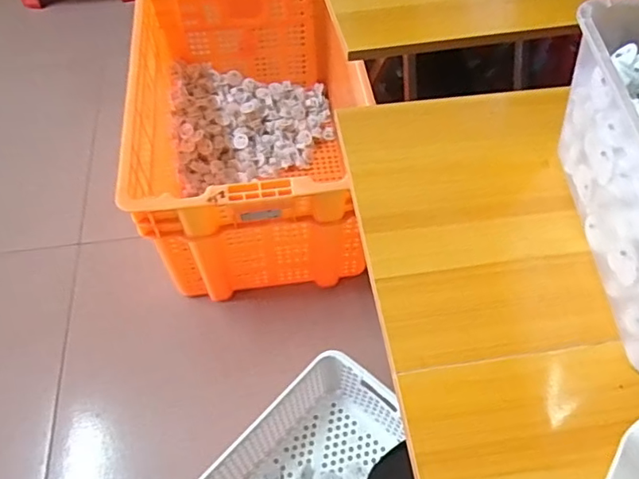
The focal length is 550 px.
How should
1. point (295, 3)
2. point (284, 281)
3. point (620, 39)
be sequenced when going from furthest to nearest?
point (295, 3) → point (284, 281) → point (620, 39)

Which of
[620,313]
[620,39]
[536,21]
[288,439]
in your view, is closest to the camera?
[620,313]

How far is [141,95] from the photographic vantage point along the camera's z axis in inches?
36.44

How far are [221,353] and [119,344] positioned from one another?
17.8cm

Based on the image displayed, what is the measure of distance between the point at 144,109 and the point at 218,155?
257 mm

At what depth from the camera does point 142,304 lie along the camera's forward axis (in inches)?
40.01

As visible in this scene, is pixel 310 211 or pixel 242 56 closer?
pixel 310 211

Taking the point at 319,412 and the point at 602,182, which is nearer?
the point at 602,182

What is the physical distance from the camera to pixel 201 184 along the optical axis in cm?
114.3

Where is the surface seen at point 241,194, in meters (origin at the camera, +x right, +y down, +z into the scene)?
(-0.108, -0.063, 0.763)

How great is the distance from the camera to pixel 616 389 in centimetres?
40.1

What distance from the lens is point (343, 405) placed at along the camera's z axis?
2.948ft

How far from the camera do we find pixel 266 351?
0.98 meters

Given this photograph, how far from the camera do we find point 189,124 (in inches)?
45.33

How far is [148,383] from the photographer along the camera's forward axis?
3.116 ft

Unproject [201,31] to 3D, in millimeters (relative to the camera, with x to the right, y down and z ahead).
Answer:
(-244, -432, 1145)

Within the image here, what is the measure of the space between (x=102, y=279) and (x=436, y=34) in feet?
2.42

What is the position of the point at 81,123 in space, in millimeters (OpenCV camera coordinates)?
(-533, -260, 1248)

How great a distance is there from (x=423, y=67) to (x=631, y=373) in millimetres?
731

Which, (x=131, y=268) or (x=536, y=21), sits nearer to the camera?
(x=536, y=21)

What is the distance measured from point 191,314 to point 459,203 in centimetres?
63.5

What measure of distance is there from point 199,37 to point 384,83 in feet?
1.46

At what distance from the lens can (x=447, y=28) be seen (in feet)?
2.65
